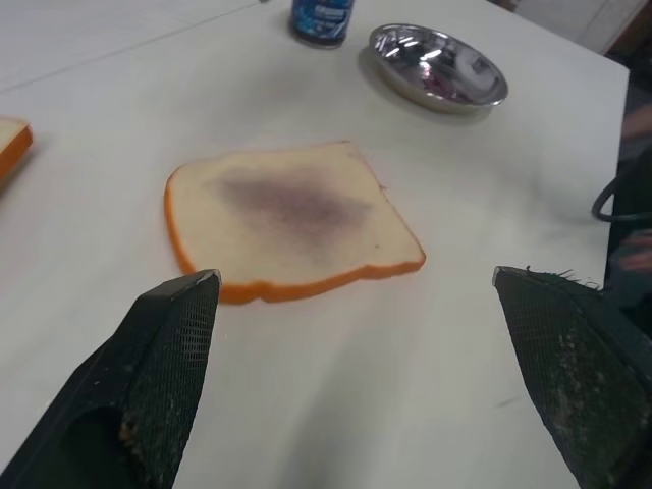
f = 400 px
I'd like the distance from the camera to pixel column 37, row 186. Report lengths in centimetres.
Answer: 21.1
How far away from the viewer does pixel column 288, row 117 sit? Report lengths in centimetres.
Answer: 30.4
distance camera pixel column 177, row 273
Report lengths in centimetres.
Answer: 20.1
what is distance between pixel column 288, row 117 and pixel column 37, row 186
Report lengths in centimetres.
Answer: 16.9
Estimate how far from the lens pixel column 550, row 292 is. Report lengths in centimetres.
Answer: 7.8
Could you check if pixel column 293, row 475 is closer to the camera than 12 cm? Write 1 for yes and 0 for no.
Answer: 0
